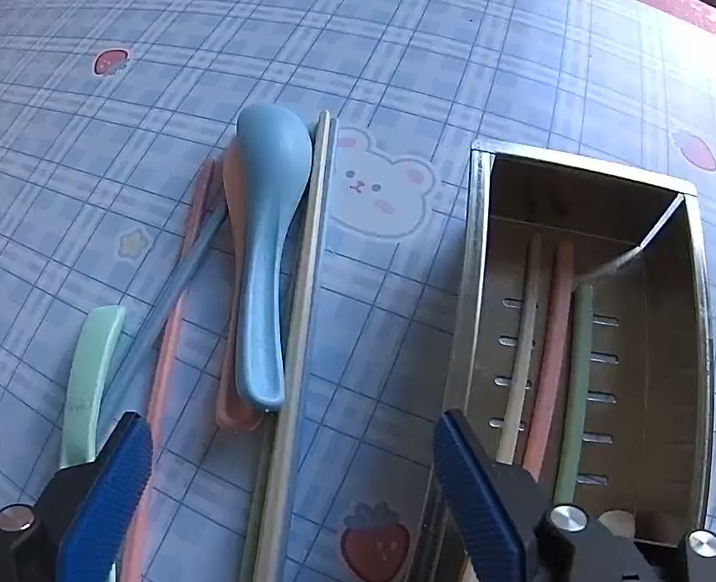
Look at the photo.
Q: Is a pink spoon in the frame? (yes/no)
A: Yes
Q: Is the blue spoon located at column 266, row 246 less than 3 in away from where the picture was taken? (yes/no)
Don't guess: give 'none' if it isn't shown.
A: No
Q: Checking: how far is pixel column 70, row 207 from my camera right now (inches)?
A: Around 9.0 in
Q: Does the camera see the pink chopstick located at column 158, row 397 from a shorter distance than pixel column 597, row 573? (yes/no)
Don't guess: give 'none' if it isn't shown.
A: No
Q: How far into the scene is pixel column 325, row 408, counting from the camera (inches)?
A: Around 7.4 in
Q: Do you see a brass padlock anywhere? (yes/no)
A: No
